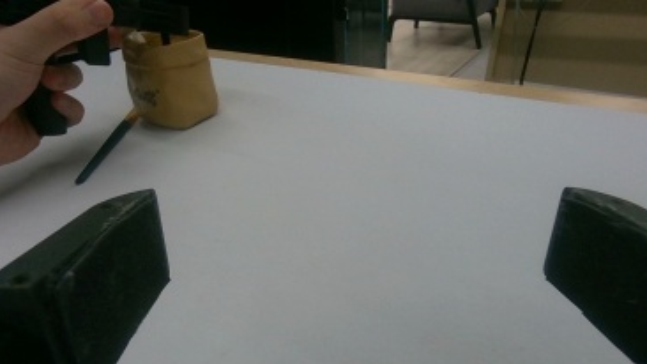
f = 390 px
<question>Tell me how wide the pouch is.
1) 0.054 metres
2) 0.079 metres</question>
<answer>2) 0.079 metres</answer>
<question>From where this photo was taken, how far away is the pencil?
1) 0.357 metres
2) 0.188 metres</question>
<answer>1) 0.357 metres</answer>
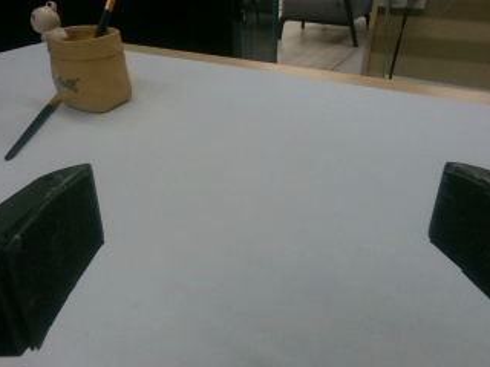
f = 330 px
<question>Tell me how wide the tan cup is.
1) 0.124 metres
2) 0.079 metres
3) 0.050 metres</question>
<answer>2) 0.079 metres</answer>
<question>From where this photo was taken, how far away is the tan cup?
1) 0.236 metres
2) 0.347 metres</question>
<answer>2) 0.347 metres</answer>
